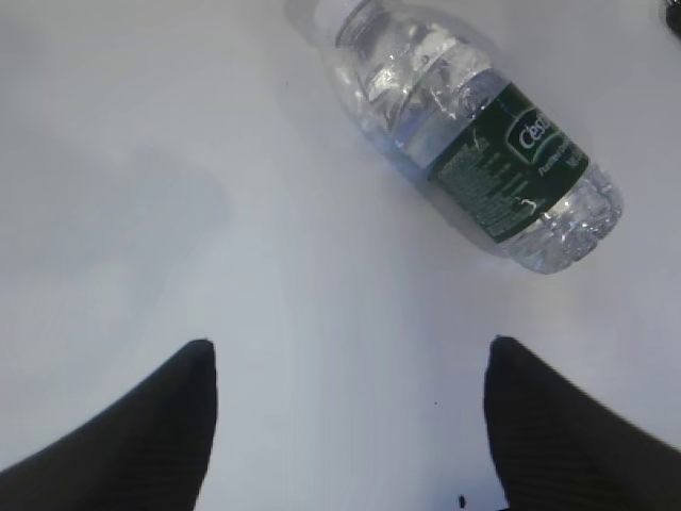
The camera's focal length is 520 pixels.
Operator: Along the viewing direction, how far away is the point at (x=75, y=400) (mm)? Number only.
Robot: 285
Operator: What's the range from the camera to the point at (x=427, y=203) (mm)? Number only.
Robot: 292
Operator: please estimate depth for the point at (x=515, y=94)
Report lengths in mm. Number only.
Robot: 243
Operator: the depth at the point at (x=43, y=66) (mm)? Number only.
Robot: 286
